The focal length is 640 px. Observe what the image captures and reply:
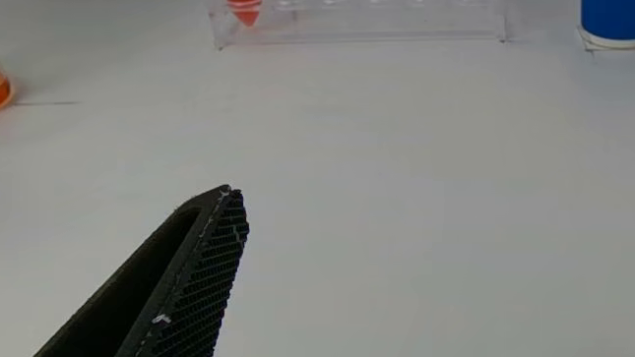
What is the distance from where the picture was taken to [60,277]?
0.340 meters

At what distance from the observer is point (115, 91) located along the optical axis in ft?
1.669

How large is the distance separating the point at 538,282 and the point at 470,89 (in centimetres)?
19.8

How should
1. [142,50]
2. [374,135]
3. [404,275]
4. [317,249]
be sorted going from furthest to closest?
[142,50]
[374,135]
[317,249]
[404,275]

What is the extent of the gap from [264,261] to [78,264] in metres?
0.094

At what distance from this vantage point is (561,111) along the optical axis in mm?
412

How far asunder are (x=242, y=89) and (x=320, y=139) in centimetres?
9.7

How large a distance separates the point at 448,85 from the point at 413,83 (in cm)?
2.5

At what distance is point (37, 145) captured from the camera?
45.7cm

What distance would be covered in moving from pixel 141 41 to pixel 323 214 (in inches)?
11.95

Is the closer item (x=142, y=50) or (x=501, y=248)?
(x=501, y=248)

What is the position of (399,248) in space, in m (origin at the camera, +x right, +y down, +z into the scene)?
(0.042, 0.035, 0.322)

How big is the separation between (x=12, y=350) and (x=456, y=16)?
1.293ft

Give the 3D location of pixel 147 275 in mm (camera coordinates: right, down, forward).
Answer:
(-25, 15, 103)

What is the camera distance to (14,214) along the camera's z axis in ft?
1.287

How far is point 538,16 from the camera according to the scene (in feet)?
1.792

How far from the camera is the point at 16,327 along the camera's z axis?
0.315 metres

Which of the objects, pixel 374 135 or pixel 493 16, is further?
pixel 493 16

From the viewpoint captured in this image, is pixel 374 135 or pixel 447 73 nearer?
pixel 374 135

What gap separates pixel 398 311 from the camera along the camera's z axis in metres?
0.287

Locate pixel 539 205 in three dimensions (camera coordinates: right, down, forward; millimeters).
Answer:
(121, 14, 335)

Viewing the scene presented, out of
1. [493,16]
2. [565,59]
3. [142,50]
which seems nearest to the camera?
[565,59]

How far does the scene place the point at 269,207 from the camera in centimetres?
36.6
